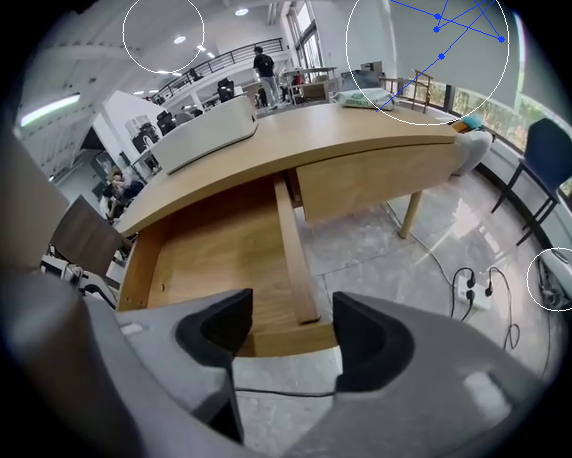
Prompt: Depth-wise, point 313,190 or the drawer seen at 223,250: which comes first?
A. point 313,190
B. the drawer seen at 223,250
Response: A

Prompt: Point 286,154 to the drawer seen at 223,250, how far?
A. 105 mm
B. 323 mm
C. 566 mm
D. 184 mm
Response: D

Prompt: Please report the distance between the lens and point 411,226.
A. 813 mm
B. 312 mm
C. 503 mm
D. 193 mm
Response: C

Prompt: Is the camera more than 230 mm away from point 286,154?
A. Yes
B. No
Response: B

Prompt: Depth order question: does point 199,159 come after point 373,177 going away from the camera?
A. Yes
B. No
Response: A

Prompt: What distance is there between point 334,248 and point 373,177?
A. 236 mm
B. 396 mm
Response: B

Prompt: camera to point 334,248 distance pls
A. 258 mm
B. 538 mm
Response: B

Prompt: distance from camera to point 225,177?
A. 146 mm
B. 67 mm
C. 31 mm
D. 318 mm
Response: A

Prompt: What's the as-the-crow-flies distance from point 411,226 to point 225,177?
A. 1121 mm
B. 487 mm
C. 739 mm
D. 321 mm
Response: C

